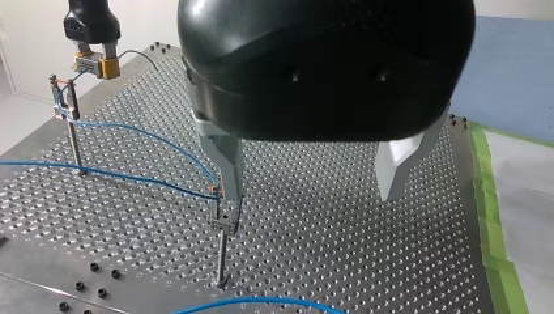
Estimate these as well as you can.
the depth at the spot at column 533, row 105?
104.9 cm

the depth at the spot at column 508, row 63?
114.4 cm

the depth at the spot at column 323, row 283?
55.1 cm

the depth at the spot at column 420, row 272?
59.0 cm

